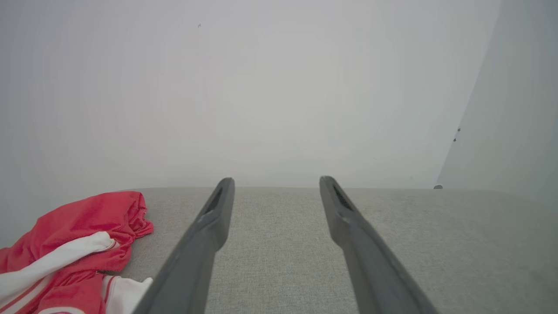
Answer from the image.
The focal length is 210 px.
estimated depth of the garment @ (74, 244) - 0.23 metres.
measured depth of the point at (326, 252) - 0.31 metres.
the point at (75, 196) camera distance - 0.59 metres.
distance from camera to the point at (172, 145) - 0.57 metres.
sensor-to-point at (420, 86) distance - 0.60 metres.
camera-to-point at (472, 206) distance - 0.43 metres.
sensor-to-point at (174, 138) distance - 0.56 metres.
